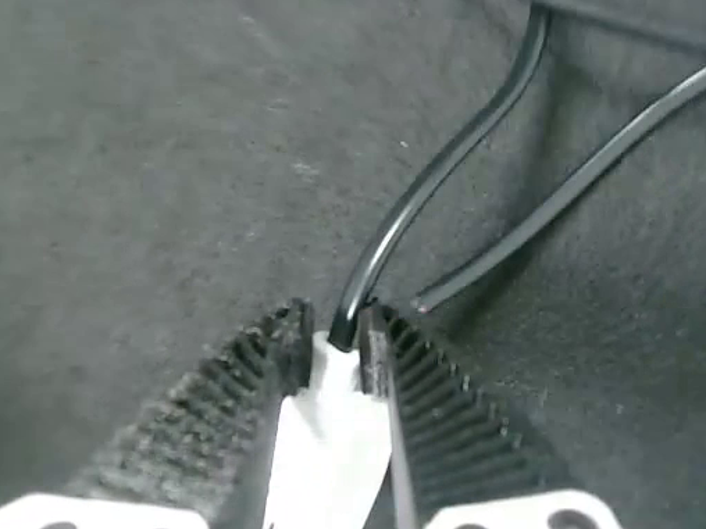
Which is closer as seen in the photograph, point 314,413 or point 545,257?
point 314,413

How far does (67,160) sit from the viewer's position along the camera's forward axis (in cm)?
18.9

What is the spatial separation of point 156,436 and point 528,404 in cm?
10.4

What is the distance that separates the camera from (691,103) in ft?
0.491

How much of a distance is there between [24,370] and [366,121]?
12.9cm

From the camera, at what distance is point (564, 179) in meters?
0.158

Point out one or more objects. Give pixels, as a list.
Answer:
- white outlet socket (324,442)

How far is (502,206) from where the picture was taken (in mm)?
162

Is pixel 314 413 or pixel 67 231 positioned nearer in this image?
pixel 314 413

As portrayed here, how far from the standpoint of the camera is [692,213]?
5.97 inches

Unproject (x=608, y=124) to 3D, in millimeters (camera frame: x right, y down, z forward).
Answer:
(63, -35, 155)

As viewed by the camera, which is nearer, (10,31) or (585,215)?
(585,215)

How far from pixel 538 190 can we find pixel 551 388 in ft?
0.166

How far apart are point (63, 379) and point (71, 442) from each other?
1.9 centimetres

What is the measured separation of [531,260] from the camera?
0.161 metres

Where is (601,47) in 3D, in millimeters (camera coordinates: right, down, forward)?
(62, -54, 153)

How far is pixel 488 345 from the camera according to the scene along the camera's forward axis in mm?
165

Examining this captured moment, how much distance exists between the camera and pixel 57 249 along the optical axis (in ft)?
0.630
